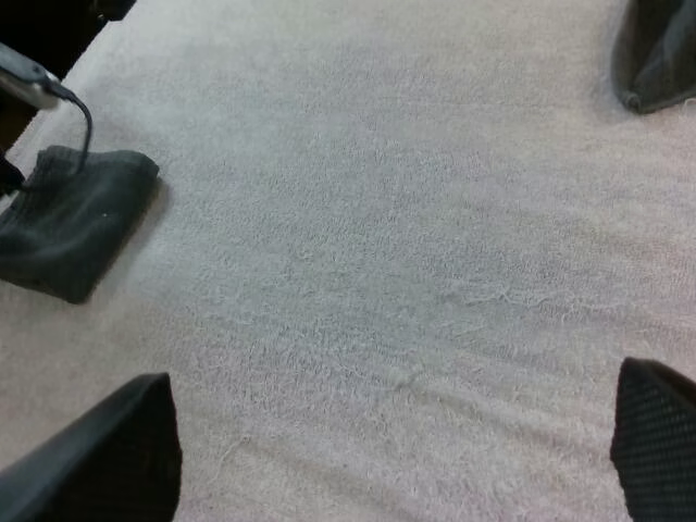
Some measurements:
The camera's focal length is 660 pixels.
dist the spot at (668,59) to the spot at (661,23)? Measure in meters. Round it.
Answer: Approximately 0.05 m
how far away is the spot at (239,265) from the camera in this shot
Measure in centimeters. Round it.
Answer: Approximately 54 cm
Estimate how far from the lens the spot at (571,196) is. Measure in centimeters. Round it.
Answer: Approximately 47 cm
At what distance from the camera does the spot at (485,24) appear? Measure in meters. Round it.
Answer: Approximately 0.59 m
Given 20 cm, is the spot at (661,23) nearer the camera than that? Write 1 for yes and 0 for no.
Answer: 0
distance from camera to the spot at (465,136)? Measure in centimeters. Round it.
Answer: Approximately 53 cm
